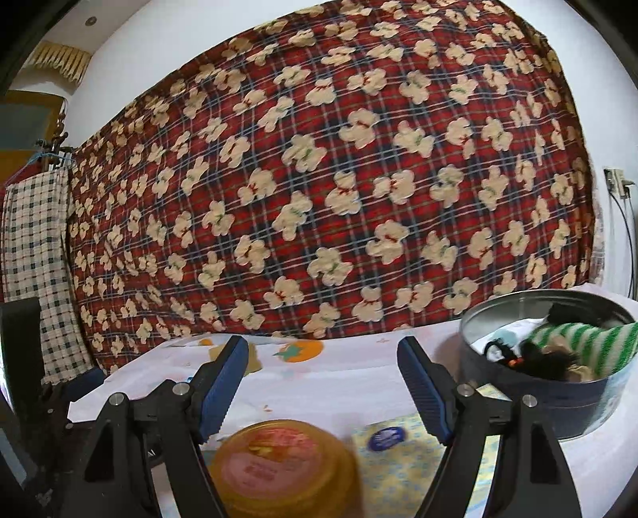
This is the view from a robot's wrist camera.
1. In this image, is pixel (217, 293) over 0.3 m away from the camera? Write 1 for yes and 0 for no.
1
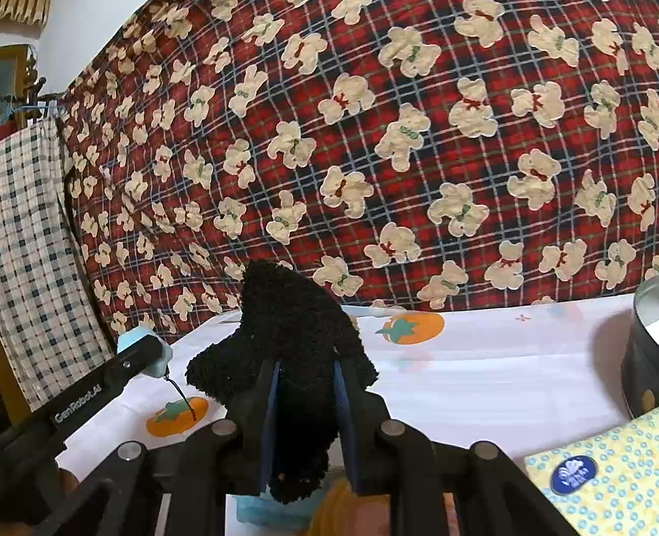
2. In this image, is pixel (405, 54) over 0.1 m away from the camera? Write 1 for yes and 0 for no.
1
